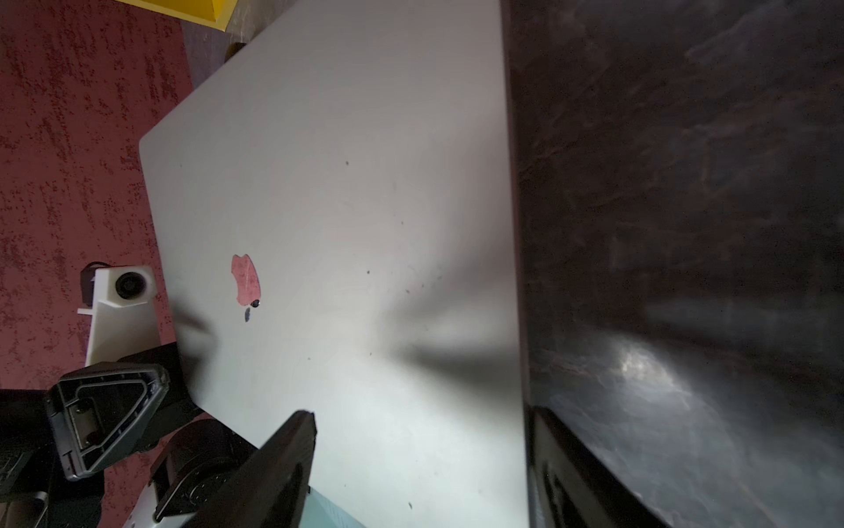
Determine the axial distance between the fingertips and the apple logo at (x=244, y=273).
0.089 meters
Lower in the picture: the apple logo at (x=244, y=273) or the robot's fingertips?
The robot's fingertips
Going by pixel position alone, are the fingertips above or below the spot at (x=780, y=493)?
Above
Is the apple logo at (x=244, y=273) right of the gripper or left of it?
Left
